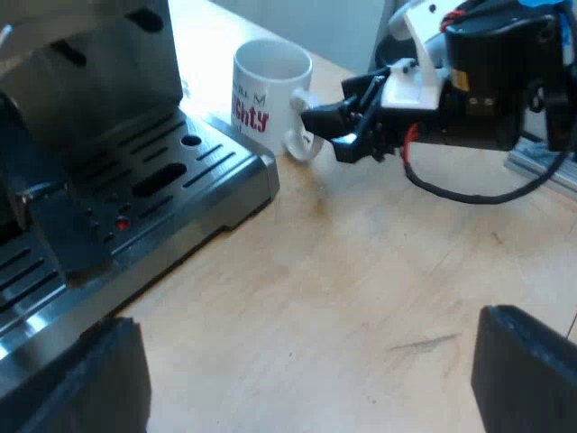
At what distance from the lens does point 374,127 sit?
0.46 metres

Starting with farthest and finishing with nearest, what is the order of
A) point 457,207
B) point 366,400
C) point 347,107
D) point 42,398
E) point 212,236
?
point 457,207 > point 212,236 > point 347,107 > point 366,400 > point 42,398

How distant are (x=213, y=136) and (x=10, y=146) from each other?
261 mm

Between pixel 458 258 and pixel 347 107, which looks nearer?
pixel 347 107

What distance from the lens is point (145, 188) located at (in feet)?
1.51

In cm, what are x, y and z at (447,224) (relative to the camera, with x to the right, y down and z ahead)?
(15.4, -0.6, 55.5)

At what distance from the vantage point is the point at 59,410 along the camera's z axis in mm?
81

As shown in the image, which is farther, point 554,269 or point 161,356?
point 554,269

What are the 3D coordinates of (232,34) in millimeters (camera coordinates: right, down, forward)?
(-88, -272, 764)

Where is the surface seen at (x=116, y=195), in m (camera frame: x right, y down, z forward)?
(-0.145, -0.028, 0.445)

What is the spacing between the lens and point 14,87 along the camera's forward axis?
389mm

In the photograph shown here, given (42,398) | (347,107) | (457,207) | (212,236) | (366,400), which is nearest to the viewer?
(42,398)

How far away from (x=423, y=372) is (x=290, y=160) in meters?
0.27

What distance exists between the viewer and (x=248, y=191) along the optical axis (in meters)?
0.49

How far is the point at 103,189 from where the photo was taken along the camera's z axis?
447 millimetres

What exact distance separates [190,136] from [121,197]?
9.9cm

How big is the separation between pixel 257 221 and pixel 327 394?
7.27 inches

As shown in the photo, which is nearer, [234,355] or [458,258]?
[234,355]

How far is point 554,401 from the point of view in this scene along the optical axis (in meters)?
0.09

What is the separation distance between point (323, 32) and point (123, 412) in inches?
58.15

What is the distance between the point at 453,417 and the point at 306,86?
32.9 cm

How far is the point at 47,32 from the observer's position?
0.889ft

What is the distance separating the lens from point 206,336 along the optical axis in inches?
16.97
